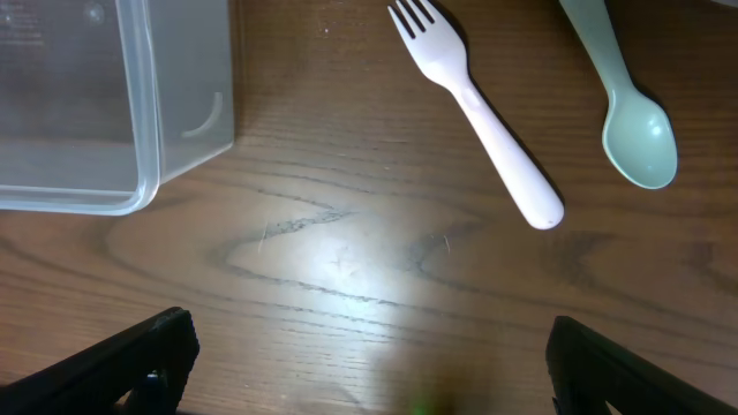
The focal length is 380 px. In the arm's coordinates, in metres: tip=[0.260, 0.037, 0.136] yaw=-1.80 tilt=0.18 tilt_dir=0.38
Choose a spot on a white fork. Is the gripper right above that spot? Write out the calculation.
White fork: pixel (479, 110)
Spot straight below the gripper: (391, 195)
Gap right in the image ≈ 0.049 m
Gap up in the image ≈ 0.053 m
Image right, in the arm's axes = (cos(yaw), sin(yaw)) = (cos(-1.80), sin(-1.80)) = (-0.227, -0.974)
Image up, in the arm's axes = (-sin(yaw), cos(yaw)) = (0.974, -0.227)
Move = gap right × image right + gap up × image up = 0.049 × (-0.227, -0.974) + 0.053 × (0.974, -0.227) = (0.040, -0.060) m
Goal = tip + move = (0.260, 0.037) + (0.040, -0.060) = (0.300, -0.023) m
Distance to move = √(0.040² + (-0.060)²) = 0.072 m
Lined up (within 0.02 m)? 0.072 ≥ 0.02, so no
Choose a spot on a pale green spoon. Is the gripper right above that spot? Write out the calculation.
Pale green spoon: pixel (629, 110)
Spot straight below the gripper: (391, 195)
Gap right in the image ≈ 0.126 m
Gap up in the image ≈ 0.054 m
Image right, in the arm's axes = (cos(yaw), sin(yaw)) = (cos(-1.80), sin(-1.80)) = (-0.227, -0.974)
Image up, in the arm's axes = (-sin(yaw), cos(yaw)) = (0.974, -0.227)
Move = gap right × image right + gap up × image up = 0.126 × (-0.227, -0.974) + 0.054 × (0.974, -0.227) = (0.024, -0.135) m
Goal = tip + move = (0.260, 0.037) + (0.024, -0.135) = (0.284, -0.098) m
Distance to move = √(0.024² + (-0.135)²) = 0.137 m
Lined up (within 0.02 m)? 0.137 ≥ 0.02, so no
